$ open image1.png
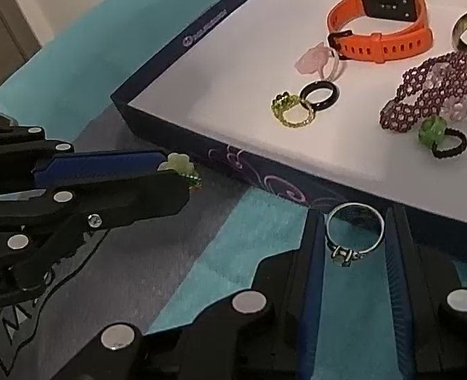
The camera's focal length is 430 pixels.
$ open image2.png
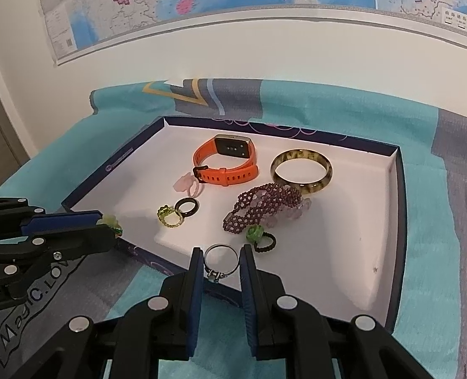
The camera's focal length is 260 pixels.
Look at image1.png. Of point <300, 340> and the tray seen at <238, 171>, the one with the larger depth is the tray seen at <238, 171>.
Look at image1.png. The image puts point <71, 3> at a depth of 1032 mm.
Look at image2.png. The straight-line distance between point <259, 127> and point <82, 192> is 208 mm.
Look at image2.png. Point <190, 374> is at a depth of 127 mm.
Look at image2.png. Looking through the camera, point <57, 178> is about 324 mm away.
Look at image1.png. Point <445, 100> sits 179 mm from the camera.
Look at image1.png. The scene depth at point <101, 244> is 235 mm.
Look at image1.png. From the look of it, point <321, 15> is 291 mm from the camera.
